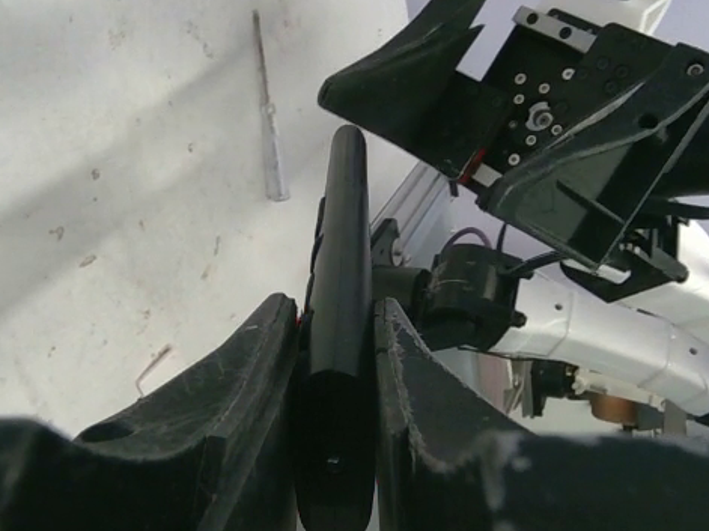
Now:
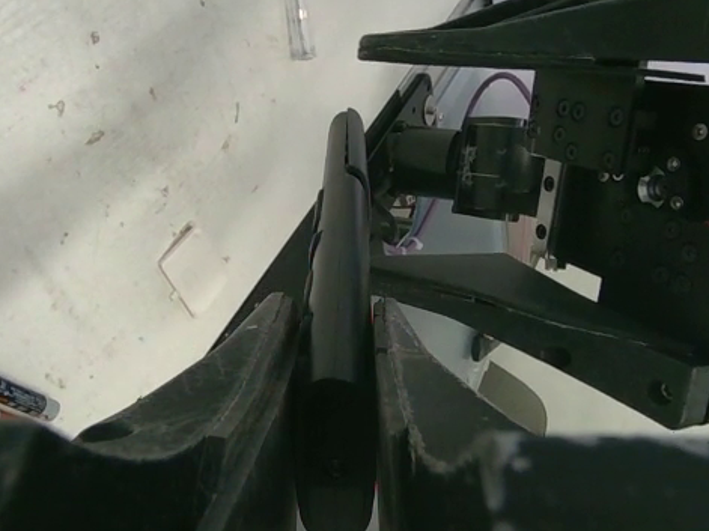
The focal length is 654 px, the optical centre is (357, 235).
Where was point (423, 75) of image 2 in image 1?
[390, 220]
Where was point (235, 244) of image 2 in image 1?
hidden
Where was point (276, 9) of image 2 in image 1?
[255, 157]
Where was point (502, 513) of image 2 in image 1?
on the gripper
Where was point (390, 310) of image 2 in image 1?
on the gripper
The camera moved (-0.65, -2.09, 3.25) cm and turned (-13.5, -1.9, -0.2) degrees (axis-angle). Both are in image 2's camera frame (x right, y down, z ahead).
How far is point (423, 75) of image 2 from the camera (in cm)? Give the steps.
Match in image 1: (390, 220)
Lens distortion: small
With the camera's turn undone = (390, 220) rotated by (13.5, 1.9, 0.2) degrees = (414, 62)
Shift in y = 62 − 75 = -13 px
Pixels from centre = 62 − 235 = -173 px
Depth = (focal length × move down − pixels from centre × move ahead) / shift = (654 × (-2.09) − (-173) × 3.25) / (-13) = (-1366.86 − (-562.25)) / (-13) = -804.61 / (-13) = 61.9 cm
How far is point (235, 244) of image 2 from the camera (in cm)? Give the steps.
Match in image 1: hidden, so can't triangulate
Estimated depth ≈ 41.0 cm
